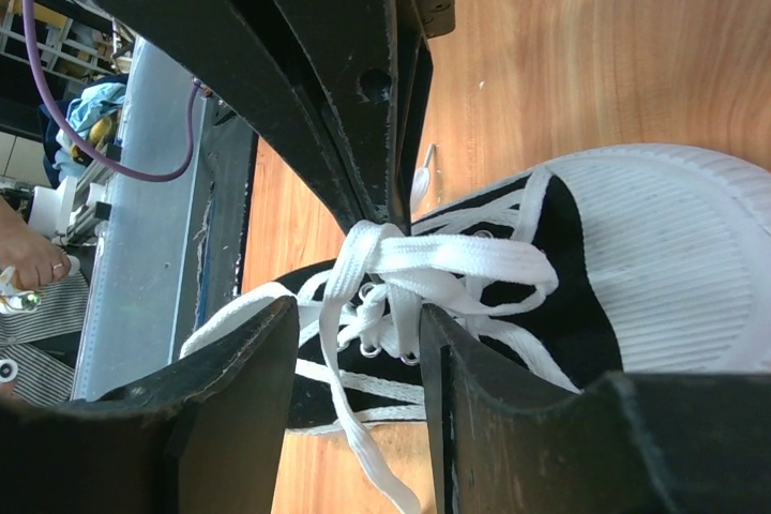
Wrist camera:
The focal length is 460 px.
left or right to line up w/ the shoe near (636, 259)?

right

